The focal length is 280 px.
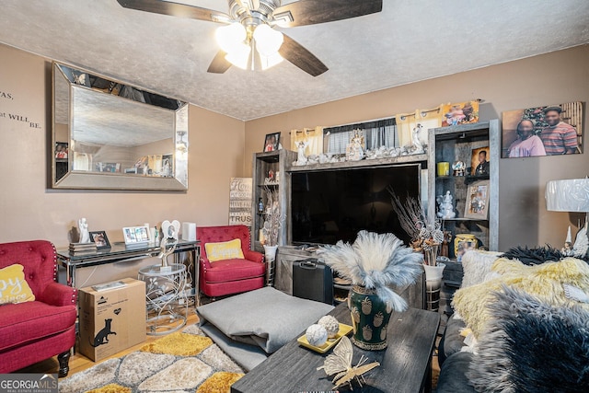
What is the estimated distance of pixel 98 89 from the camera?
2.77 m

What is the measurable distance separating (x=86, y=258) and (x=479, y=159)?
359 centimetres

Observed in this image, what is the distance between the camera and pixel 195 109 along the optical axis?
148 inches

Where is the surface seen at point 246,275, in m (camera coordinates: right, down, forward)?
(-0.55, 0.91, 3.16)

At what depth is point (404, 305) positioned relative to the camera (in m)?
1.29

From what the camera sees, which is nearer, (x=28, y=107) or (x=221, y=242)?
(x=28, y=107)

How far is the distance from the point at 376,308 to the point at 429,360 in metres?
0.35

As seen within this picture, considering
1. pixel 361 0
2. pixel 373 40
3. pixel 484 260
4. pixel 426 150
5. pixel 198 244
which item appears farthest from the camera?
pixel 198 244

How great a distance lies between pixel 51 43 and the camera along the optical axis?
90.7 inches

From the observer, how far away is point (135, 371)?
1910 mm

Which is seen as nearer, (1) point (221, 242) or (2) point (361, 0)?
(2) point (361, 0)

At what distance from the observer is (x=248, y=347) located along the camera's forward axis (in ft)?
6.79

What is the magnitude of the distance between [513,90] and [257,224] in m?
3.17

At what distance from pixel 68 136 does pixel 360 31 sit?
2768 mm

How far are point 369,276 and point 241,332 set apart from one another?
1167 mm

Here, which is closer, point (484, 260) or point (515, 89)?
point (484, 260)

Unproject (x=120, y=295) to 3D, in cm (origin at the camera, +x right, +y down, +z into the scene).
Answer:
(-143, 82, 226)

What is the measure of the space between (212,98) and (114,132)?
1.17 meters

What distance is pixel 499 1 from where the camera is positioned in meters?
1.75

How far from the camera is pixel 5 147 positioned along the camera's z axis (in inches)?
92.0

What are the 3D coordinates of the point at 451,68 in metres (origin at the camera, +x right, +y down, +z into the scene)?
(1.52, -1.24, 2.66)

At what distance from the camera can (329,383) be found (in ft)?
3.64

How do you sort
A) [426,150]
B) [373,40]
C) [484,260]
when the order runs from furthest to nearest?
[426,150], [373,40], [484,260]
